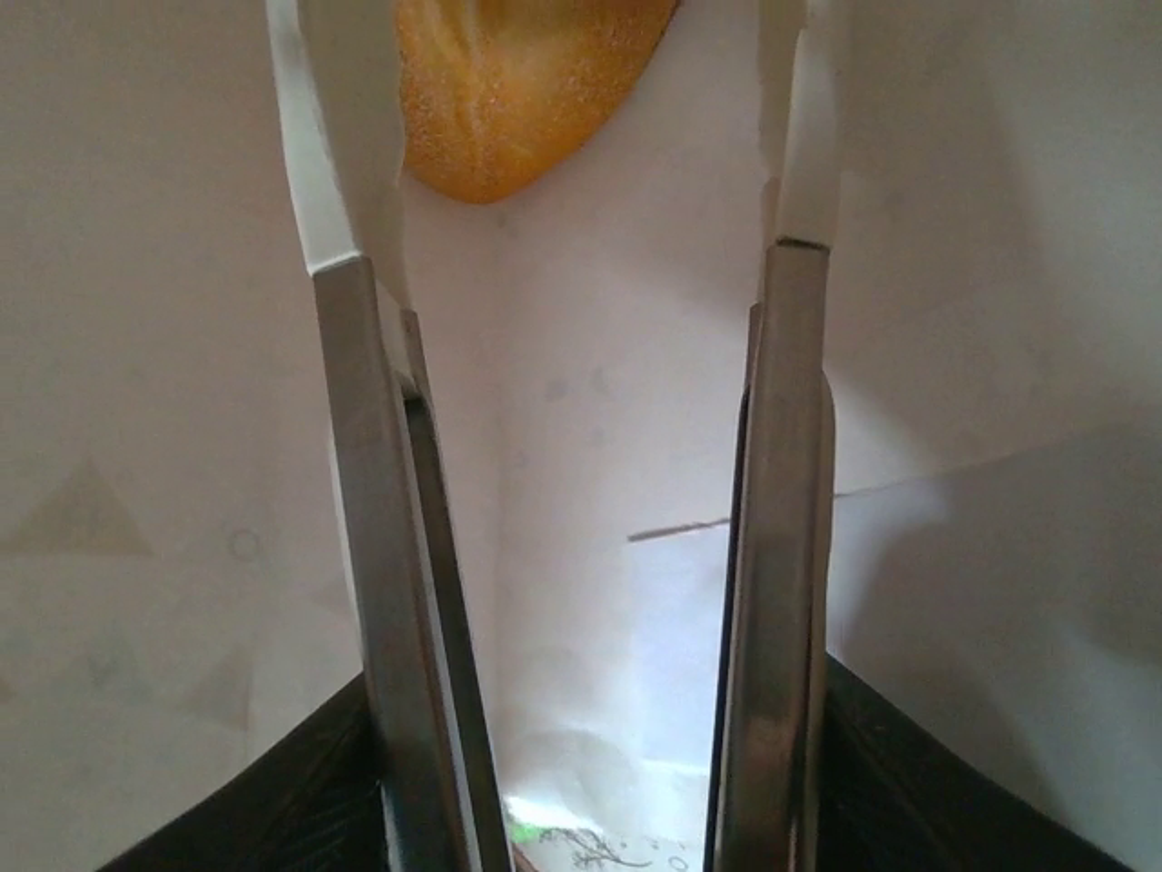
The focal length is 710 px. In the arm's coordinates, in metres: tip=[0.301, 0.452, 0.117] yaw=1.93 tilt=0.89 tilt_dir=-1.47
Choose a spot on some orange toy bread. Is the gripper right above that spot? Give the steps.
Orange toy bread: at (574, 68)
Spot straight below the gripper: (946, 501)
Gap right in the picture ≈ -0.108 m
Gap up in the picture ≈ 0.106 m
Picture right, in the arm's axes = (cos(yaw), sin(yaw)) = (cos(1.93), sin(1.93)) = (-0.352, 0.936)
Picture up, in the arm's axes = (-sin(yaw), cos(yaw)) = (-0.936, -0.352)
Move = gap right × picture right + gap up × picture up = -0.108 × (-0.352, 0.936) + 0.106 × (-0.936, -0.352) = (-0.061, -0.138) m
Goal = tip + move = (0.301, 0.452) + (-0.061, -0.138) = (0.240, 0.314) m
Length of the move = √((-0.061)² + (-0.138)²) = 0.151 m
Lined up (within 0.02 m)? 0.151 ≥ 0.02, so no
